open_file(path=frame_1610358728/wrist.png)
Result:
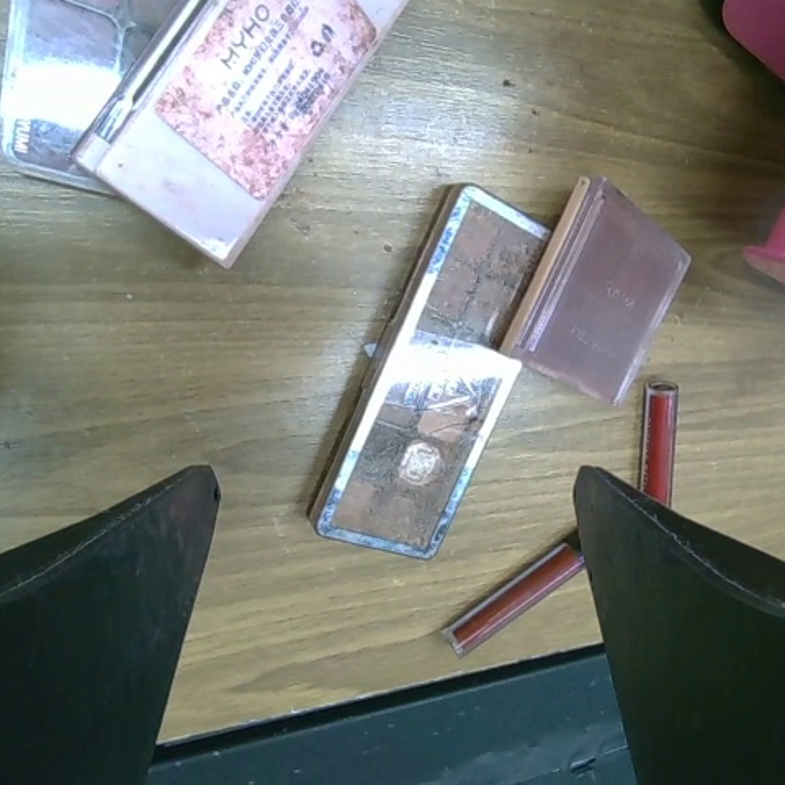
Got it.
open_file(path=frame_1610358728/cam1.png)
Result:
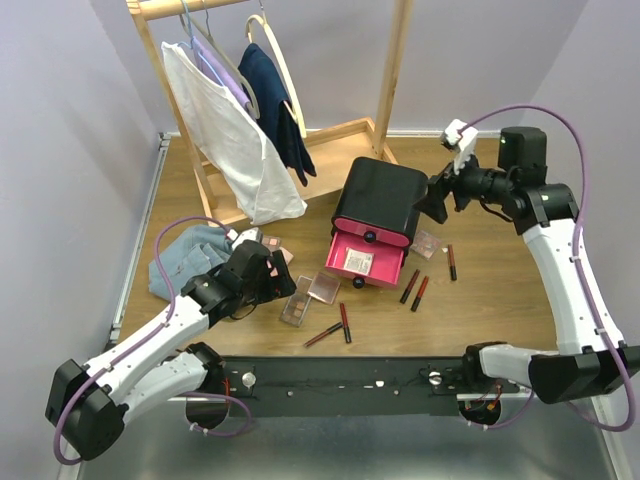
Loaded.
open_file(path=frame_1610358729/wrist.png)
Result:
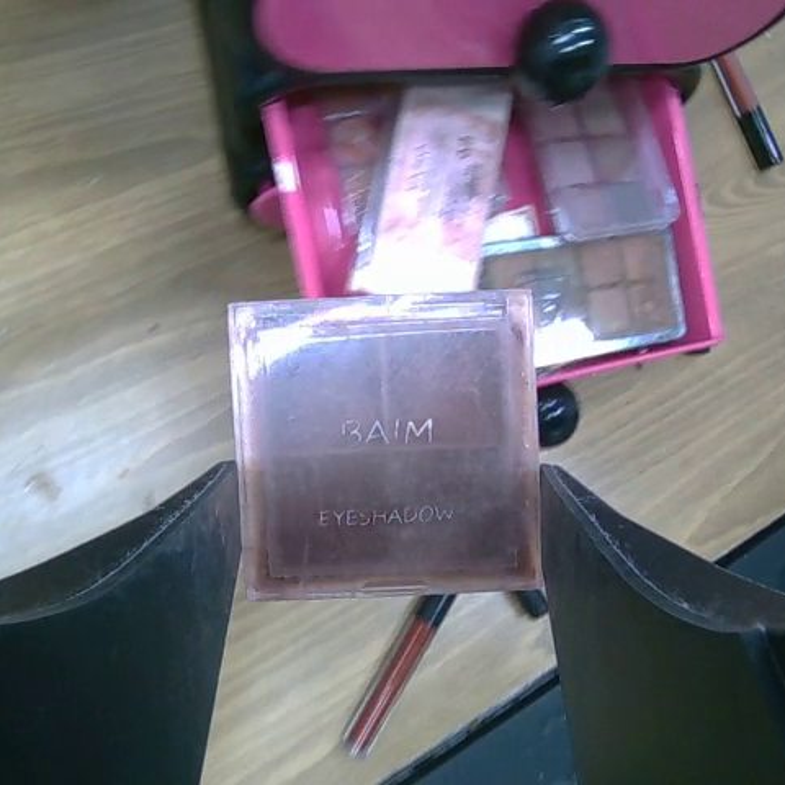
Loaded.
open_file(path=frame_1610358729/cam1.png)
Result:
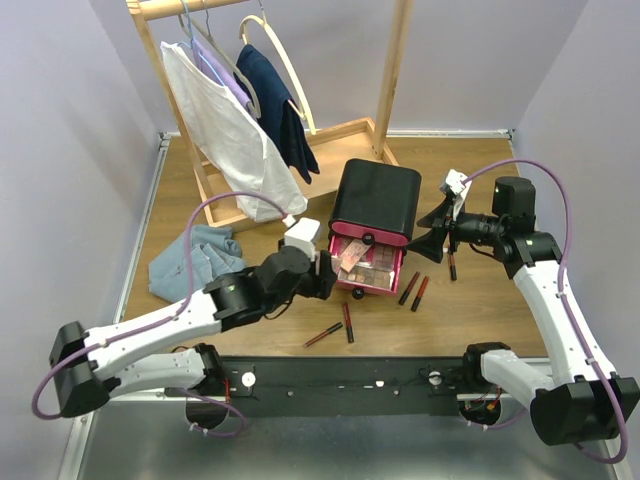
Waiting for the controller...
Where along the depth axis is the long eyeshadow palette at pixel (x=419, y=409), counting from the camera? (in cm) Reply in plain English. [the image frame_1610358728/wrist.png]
22.5 centimeters or so.

